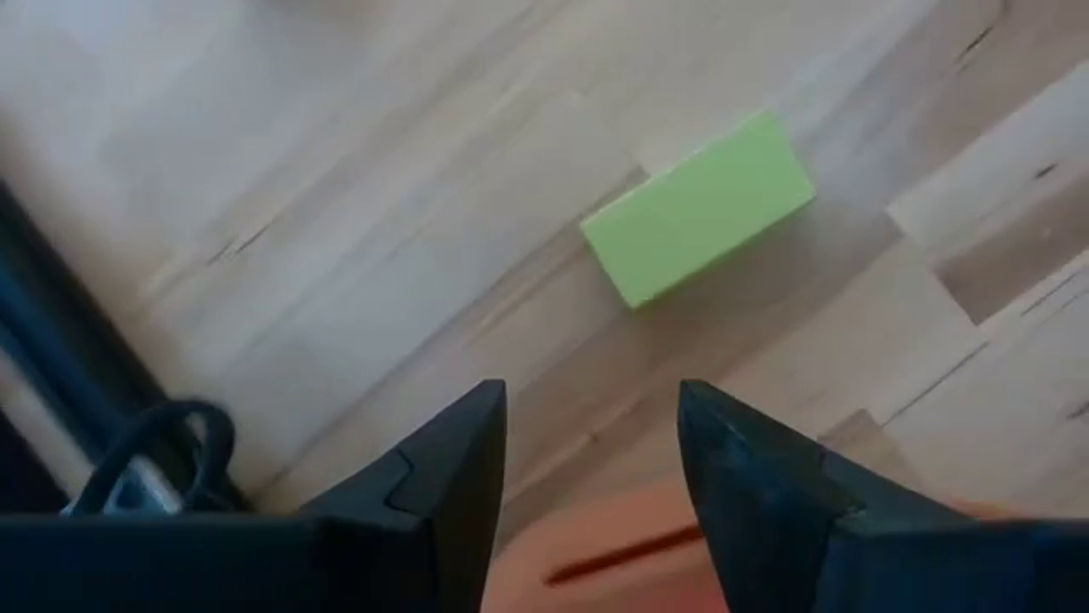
Q: Give the true size of the green block along its longest axis. Measure in centimetres. Round it. Format: JSON
A: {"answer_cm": 6}
Q: Estimate the green block's real width, not how big it looks in the image. Measure in centimetres. Round it. Format: JSON
A: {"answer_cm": 3}
